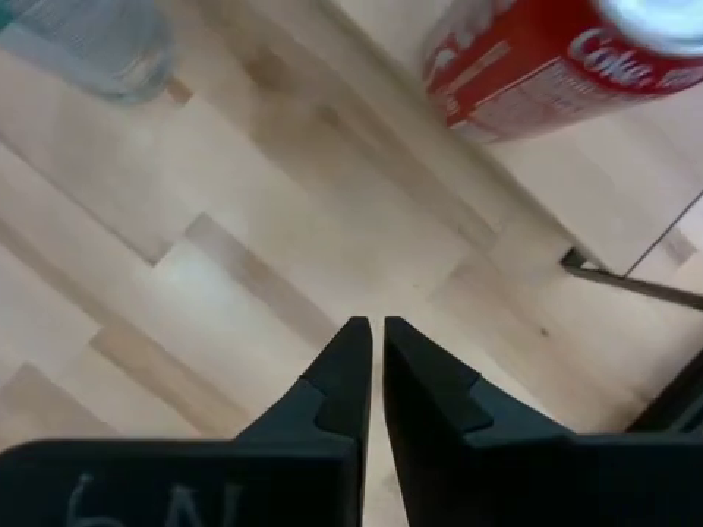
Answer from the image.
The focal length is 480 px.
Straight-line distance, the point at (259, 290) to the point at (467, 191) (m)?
Roughly 0.130m in a straight line.

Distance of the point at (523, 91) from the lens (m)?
Estimated at 0.150m.

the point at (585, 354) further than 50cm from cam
No

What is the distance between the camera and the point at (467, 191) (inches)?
The camera is 10.7in from the point at (467, 191).

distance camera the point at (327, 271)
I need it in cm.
The point at (327, 271) sits about 27.0cm away.

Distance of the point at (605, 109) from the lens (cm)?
About 13.7cm.

